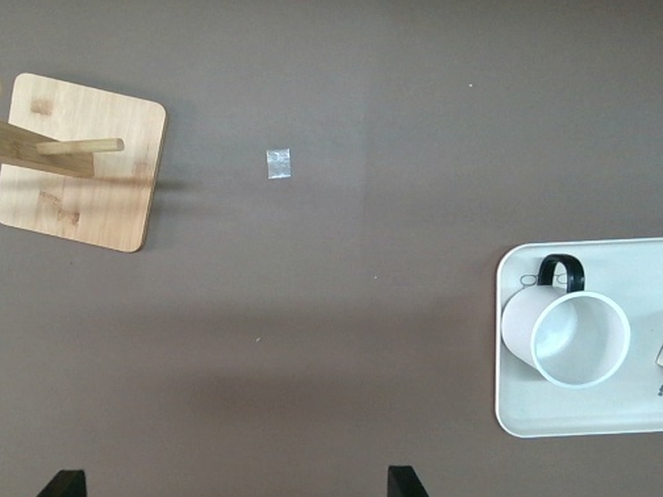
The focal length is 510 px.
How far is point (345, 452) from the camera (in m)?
0.580
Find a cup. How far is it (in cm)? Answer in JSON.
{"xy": [571, 333], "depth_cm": 56.2}
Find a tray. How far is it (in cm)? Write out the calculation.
Location: (643, 274)
Edges: (592, 241), (592, 433)
Size in pixels = 433 - 241 = 192 px
True size: about 21.8 cm
Distance from the camera = focal length * true size / size in pixels = 510 * 21.8 / 192 = 57.9 cm
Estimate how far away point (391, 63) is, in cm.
52.5
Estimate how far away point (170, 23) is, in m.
0.520
